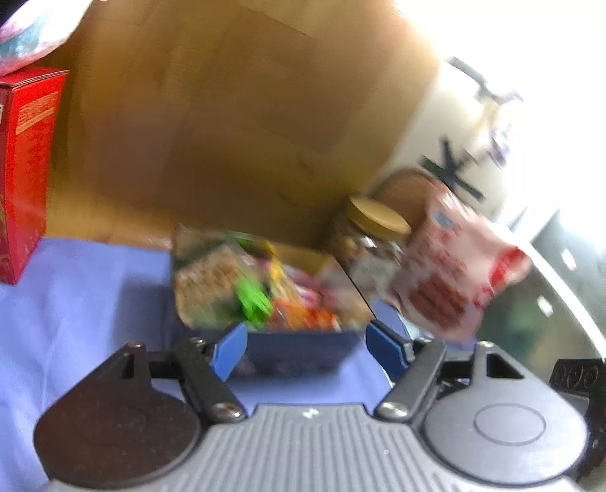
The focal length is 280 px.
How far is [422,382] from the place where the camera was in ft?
0.22

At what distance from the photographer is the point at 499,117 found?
1.168ft

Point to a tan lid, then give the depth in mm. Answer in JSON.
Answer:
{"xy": [380, 216], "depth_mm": 369}

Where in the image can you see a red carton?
(22,170)

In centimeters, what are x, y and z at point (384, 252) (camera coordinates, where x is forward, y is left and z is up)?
(37.4, -10.1, 1.0)

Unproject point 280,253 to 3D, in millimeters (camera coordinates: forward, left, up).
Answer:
(345, 37, 7)

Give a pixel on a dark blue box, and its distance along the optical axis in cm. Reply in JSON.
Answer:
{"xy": [303, 351], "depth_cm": 26.2}

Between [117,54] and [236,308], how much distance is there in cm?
29.8

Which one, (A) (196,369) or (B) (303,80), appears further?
(B) (303,80)

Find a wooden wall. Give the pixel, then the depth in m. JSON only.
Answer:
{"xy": [245, 112], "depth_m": 0.283}

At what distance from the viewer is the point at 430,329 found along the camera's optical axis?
0.48 meters

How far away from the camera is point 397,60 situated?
273 millimetres

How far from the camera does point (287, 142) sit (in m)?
0.32

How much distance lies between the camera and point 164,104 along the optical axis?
0.804 feet

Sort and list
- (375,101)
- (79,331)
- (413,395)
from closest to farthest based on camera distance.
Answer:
(413,395)
(79,331)
(375,101)

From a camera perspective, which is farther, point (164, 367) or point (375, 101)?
point (375, 101)

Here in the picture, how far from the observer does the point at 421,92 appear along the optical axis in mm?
313

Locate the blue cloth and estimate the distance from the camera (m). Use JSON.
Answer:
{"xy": [75, 302], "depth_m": 0.203}

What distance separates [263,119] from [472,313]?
0.46 m

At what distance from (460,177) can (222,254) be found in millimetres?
449

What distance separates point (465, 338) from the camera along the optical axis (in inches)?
19.27

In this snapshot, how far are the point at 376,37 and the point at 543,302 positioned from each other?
62.2cm
